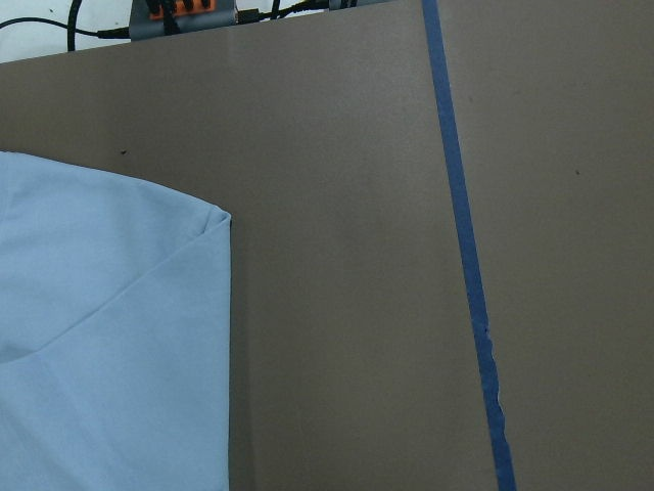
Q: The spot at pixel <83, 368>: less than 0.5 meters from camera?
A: yes
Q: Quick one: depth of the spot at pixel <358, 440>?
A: 0.284 meters
